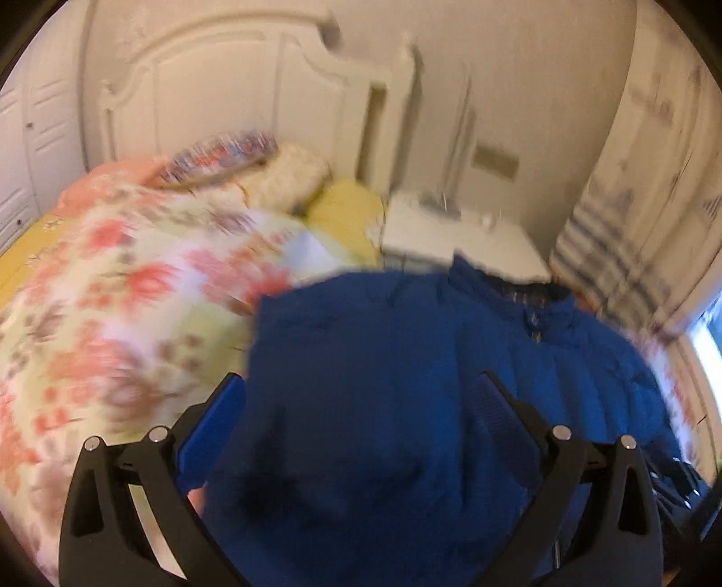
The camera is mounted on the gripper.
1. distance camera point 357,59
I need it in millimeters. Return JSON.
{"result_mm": 649}
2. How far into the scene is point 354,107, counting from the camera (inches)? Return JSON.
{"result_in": 29.0}
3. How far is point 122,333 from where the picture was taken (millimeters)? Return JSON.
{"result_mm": 155}
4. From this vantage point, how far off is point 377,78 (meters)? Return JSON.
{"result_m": 0.661}
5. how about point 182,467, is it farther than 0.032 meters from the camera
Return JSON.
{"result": true}
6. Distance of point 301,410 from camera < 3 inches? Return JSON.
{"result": false}
